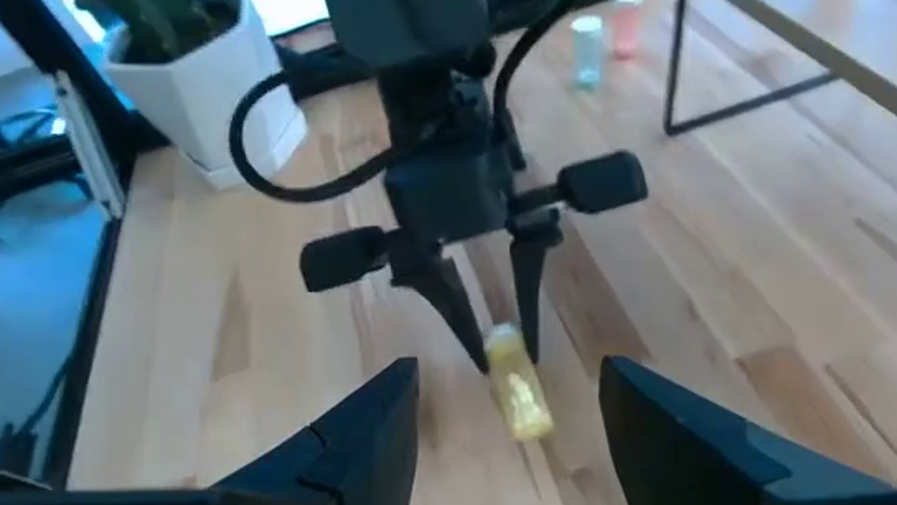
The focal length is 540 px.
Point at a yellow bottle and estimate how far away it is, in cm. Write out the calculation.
Location: (513, 375)
Endpoints: (495, 327), (533, 437)
Apparent size = sqrt((533 - 495)**2 + (437 - 327)**2) = 116 px
Actual size ~ 7.3 cm
Distance from the camera = focal length * actual size / apparent size = 540 * 7.3 / 116 = 34.0 cm
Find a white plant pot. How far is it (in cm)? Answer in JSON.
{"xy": [183, 93], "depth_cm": 44.6}
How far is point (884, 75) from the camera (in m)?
0.250
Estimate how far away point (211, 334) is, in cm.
42.5
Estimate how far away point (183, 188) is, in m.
0.556
